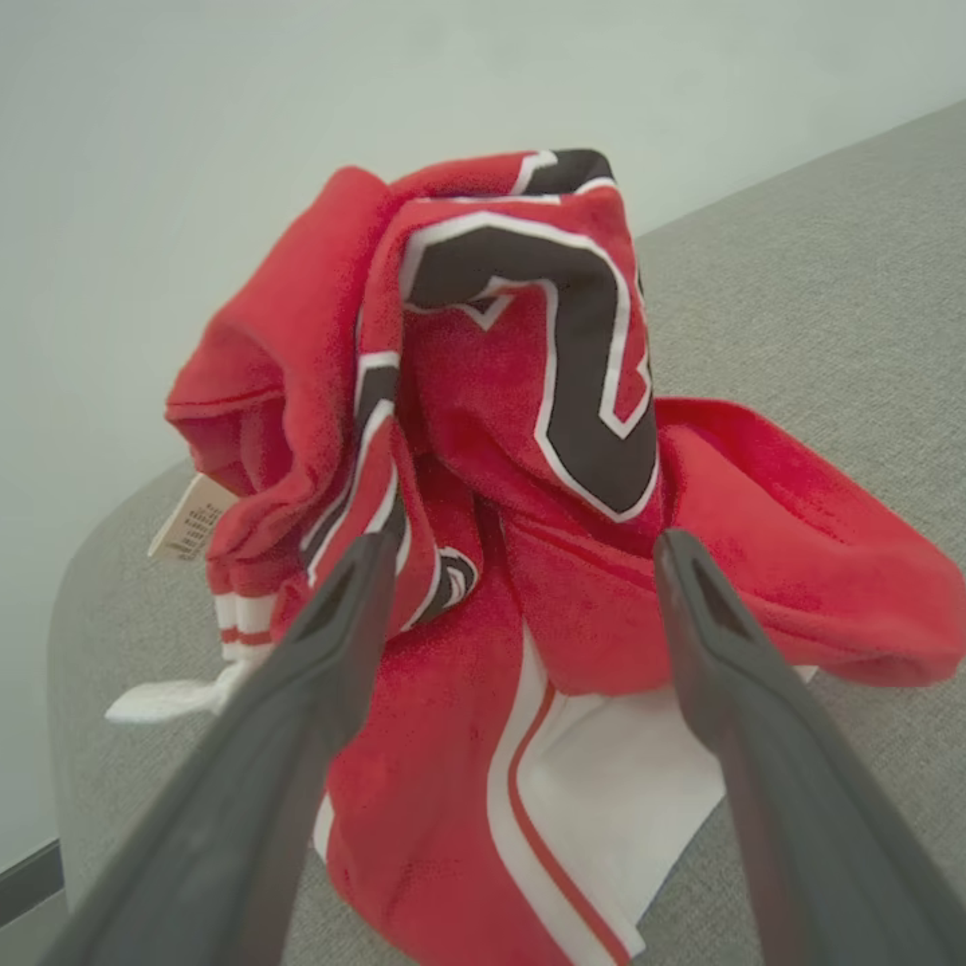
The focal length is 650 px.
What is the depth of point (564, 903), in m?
0.14
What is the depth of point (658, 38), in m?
0.42
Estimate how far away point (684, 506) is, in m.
0.15
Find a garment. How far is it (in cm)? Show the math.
Location: (415, 397)
Opposite edges: (255, 274), (712, 805)
Span in the image = sqrt((712 - 255)^2 + (805 - 274)^2) = 701 px
True span ≈ 14.4 cm
Depth = focal length * true span / span in the image = 650 * 14.4 / 701 = 13.4 cm
